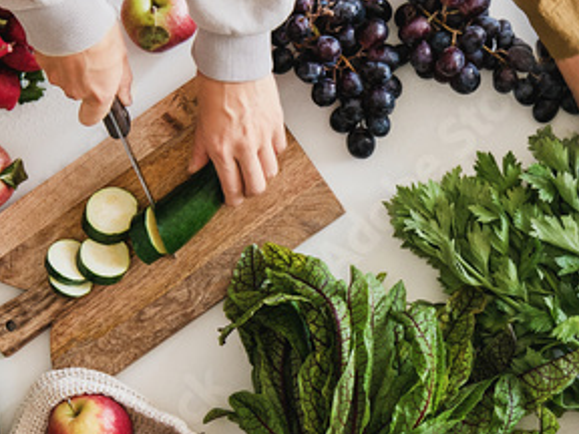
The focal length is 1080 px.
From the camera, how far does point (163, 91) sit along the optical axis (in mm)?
2423

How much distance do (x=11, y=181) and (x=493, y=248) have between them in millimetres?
1021

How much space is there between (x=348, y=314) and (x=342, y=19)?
597mm

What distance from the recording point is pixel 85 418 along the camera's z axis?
7.54 ft

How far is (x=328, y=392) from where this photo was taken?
2.14 meters

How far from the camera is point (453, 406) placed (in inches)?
82.2

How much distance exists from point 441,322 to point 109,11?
0.84 metres

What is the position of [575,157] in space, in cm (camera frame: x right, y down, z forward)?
(56, -12, 209)

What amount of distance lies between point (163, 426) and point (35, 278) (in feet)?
1.35

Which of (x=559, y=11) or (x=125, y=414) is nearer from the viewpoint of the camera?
(x=559, y=11)

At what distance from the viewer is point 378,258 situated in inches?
91.4

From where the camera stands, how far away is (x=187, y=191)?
2.34 m

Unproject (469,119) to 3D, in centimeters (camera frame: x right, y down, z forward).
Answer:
(38, -21, 229)

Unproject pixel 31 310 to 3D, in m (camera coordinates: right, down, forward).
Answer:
(-0.52, 0.20, 2.46)

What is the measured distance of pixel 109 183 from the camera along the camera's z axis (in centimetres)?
242

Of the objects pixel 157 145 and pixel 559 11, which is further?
pixel 157 145

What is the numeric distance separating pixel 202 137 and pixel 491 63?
604 millimetres

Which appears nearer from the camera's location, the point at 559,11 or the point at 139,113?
the point at 559,11

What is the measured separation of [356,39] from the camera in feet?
7.46

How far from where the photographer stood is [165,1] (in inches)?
92.5

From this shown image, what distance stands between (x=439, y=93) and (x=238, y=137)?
429 millimetres
